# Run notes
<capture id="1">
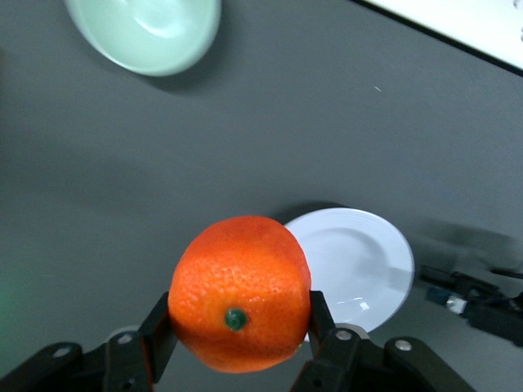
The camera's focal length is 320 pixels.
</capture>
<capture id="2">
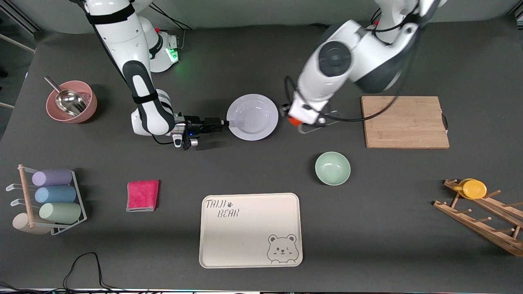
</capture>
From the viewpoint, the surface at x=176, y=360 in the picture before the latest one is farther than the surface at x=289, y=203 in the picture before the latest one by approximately 90mm.
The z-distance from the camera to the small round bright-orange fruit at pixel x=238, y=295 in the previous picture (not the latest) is 124mm.
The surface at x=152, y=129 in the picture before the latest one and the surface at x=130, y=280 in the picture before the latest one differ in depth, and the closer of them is the surface at x=152, y=129 in the picture before the latest one.
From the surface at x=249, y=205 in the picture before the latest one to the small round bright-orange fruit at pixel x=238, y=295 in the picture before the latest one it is 308mm.
